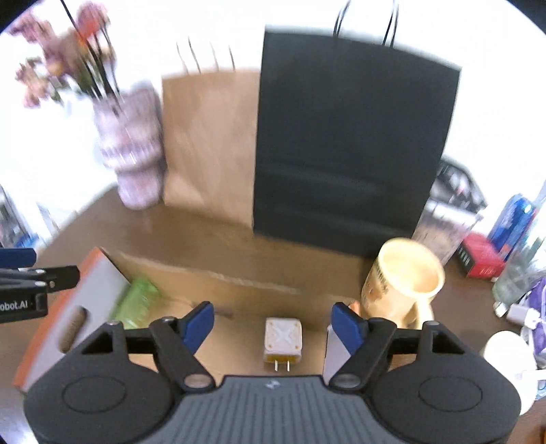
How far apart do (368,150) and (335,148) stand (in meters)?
0.04

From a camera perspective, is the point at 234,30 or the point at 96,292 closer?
the point at 96,292

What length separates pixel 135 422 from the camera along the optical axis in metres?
0.04

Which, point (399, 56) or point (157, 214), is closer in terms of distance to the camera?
point (399, 56)

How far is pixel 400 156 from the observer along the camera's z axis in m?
0.29

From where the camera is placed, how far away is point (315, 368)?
26.6 centimetres

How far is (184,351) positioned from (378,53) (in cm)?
33.0

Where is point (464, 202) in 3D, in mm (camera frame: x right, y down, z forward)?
(290, -68, 305)

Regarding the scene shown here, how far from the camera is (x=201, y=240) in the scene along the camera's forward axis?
16.64 inches

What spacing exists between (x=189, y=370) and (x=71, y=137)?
84.4cm

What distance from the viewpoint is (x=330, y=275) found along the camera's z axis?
379mm

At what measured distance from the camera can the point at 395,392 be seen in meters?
0.05

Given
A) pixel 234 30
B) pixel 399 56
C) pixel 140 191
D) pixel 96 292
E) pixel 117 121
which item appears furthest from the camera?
pixel 140 191

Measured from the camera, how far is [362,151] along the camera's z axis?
300 millimetres

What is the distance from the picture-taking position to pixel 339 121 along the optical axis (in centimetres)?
28.6

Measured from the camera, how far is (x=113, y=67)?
1.040 feet

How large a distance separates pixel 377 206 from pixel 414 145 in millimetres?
105

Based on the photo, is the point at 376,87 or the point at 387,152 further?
the point at 387,152

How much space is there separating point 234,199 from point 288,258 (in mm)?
139

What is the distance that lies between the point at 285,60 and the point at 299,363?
365 millimetres

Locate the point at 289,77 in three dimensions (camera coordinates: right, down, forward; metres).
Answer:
(0.019, -0.210, 0.267)

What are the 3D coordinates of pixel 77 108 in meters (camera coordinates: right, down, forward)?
(-0.545, -0.381, 0.465)

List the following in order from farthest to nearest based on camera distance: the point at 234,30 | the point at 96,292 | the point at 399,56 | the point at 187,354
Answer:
the point at 234,30 > the point at 96,292 > the point at 399,56 > the point at 187,354
